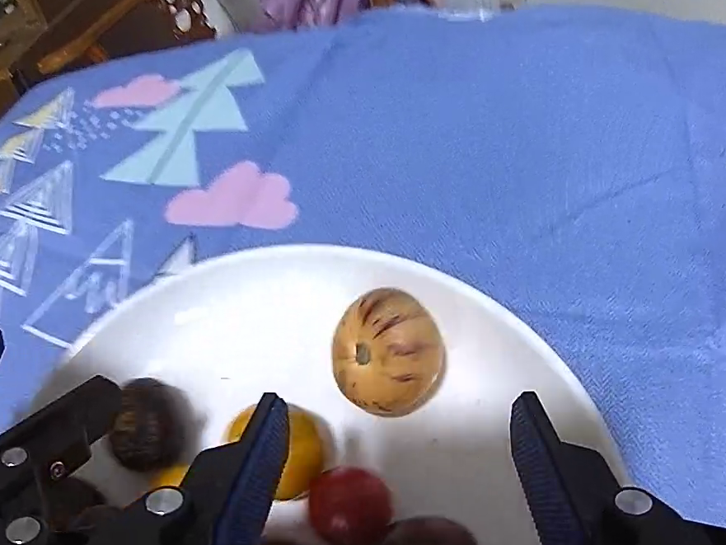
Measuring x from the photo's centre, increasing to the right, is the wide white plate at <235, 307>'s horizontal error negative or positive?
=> negative
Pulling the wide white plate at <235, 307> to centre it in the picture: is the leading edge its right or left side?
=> right
